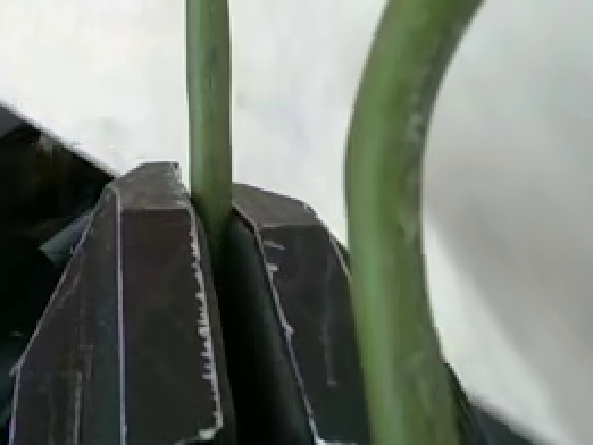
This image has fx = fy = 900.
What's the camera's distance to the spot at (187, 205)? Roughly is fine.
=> ~3 in
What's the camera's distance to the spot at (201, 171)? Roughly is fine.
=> ~3 in
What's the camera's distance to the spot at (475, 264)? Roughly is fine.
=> ~6 in
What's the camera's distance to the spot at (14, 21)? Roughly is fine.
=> ~8 in
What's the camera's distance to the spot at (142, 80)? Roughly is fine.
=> ~7 in
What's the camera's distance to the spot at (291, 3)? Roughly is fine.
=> ~6 in
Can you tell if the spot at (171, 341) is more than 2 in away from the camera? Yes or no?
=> yes
